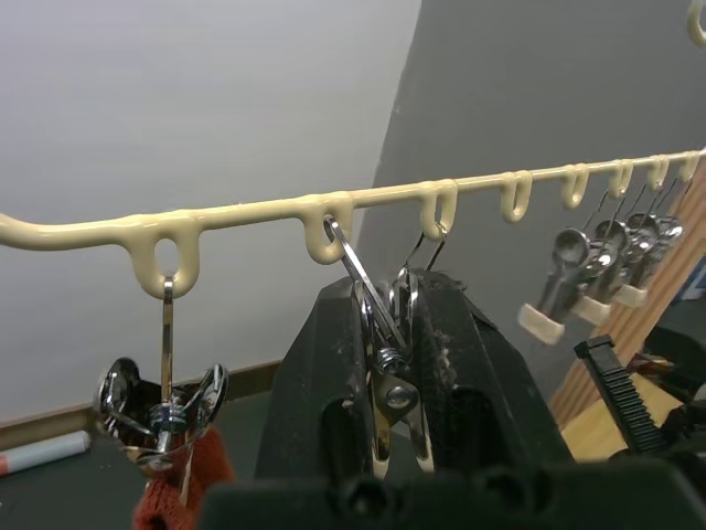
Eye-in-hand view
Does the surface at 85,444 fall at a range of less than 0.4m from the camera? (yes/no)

no

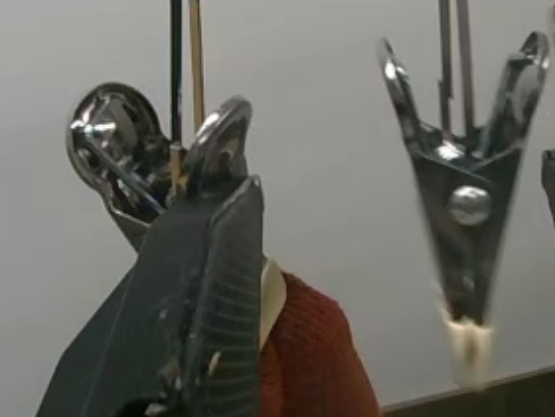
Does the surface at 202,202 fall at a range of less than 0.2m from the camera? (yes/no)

yes

